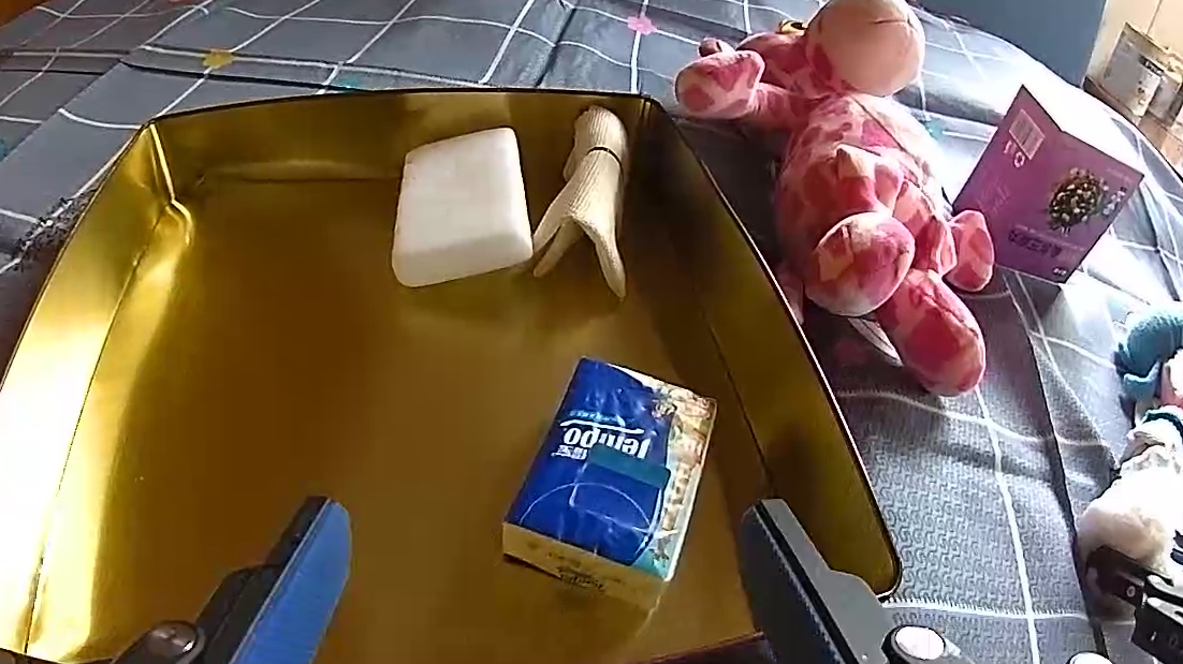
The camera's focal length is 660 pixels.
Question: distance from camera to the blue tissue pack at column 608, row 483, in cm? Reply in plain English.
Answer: The blue tissue pack at column 608, row 483 appears at a camera distance of 19.8 cm.

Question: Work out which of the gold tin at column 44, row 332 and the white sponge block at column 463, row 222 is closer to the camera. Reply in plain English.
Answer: Of the two, the gold tin at column 44, row 332 and the white sponge block at column 463, row 222, the one nearest the camera is the gold tin.

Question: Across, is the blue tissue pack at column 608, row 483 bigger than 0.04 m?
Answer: yes

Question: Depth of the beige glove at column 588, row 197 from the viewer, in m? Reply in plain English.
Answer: Measured from the camera, the beige glove at column 588, row 197 is 0.275 m away.

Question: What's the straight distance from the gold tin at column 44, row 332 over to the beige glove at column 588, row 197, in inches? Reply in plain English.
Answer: Going straight from the gold tin at column 44, row 332 to the beige glove at column 588, row 197 covers 9.0 in.

